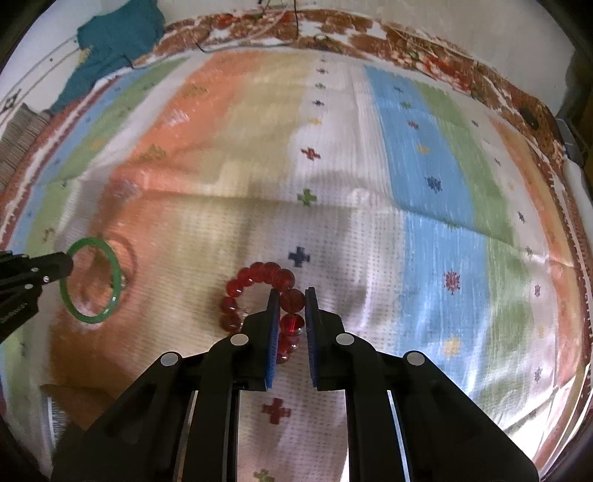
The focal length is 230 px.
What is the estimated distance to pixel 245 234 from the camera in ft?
0.58

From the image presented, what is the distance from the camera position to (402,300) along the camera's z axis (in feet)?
0.52

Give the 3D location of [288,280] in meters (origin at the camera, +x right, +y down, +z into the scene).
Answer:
(-0.004, 0.021, 0.127)

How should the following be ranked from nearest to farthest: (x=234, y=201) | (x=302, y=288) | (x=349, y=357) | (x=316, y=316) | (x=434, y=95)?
(x=349, y=357)
(x=316, y=316)
(x=302, y=288)
(x=234, y=201)
(x=434, y=95)

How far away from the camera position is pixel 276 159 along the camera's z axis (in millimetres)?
211

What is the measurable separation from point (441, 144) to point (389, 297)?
0.807 feet

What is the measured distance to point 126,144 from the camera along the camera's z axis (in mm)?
225

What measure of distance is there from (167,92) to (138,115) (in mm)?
67

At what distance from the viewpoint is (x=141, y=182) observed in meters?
0.20

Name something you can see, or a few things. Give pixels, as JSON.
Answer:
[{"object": "bangle", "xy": [116, 274]}, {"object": "red bead bracelet", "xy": [259, 274]}]

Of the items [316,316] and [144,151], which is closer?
[316,316]

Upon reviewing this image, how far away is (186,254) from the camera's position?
6.72 inches

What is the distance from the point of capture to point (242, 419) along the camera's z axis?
0.393 feet

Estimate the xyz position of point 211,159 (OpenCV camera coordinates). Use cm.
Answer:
(-8.7, -8.6, 21.3)

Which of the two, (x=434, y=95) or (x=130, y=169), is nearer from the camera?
(x=130, y=169)

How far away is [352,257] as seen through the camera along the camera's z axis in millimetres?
172

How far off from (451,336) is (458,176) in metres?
0.20

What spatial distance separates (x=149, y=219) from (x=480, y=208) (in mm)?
365
